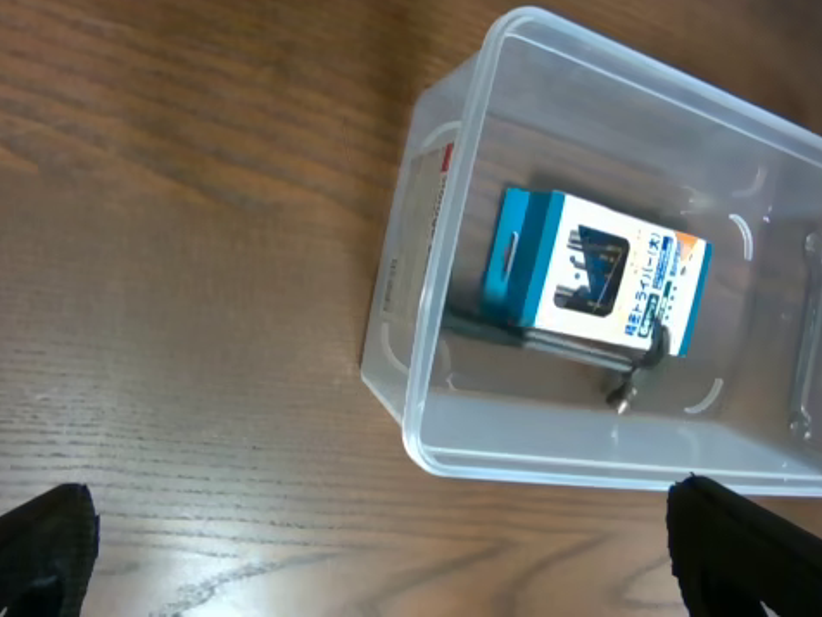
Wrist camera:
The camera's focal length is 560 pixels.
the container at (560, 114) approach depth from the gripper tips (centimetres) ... 26.4
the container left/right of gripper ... right
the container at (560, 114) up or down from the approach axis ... up
